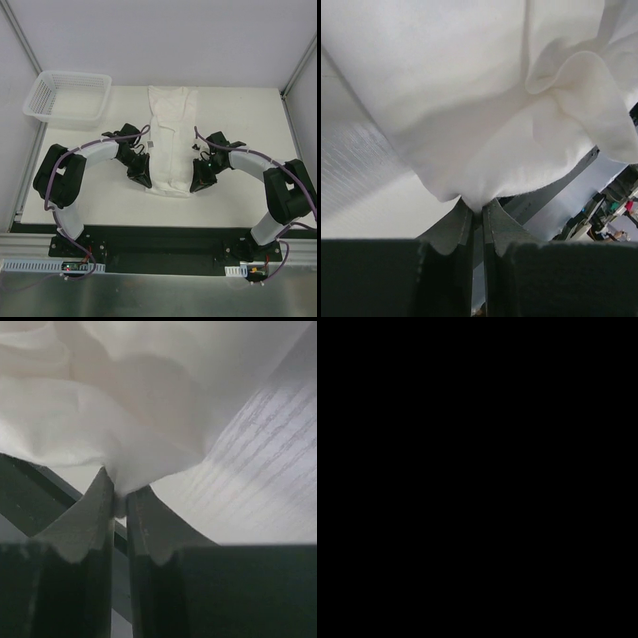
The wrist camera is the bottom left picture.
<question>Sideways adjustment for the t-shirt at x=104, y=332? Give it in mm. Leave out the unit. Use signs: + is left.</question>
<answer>7</answer>
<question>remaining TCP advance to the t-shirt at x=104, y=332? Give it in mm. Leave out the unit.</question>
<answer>50</answer>
